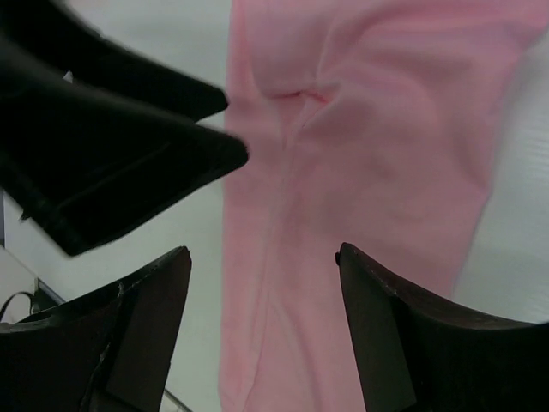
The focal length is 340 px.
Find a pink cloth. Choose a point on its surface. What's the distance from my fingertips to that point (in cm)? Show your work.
Where the fingertips would meet: pixel (264, 252), depth ≈ 14.9 cm
Pink cloth: pixel (364, 109), depth ≈ 23.5 cm
Ahead = object depth − fingertip depth = 23.5 − 14.9 = 8.6 cm
Right of the fingertips ≈ 6.7 cm
Down from the fingertips ≈ -8.8 cm
Distance = √(ahead² + right² + down²) = √(8.6² + 6.7² + (-8.8)²) = 14.0 cm
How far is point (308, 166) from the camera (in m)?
0.266
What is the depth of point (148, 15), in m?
0.353
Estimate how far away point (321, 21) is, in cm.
24.5
